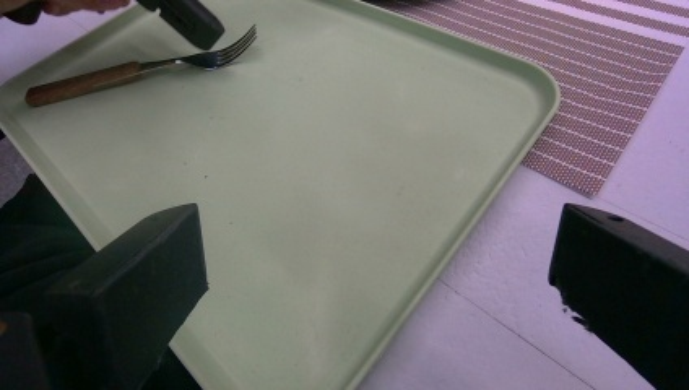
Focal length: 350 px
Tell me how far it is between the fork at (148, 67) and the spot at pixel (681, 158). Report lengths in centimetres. 38.3cm
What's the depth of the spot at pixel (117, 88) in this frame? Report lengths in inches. 11.6in
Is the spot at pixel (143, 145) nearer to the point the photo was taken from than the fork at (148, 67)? yes
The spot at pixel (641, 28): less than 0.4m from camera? yes
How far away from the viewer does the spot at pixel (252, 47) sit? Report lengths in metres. 0.301m
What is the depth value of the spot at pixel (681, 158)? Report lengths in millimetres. 201mm
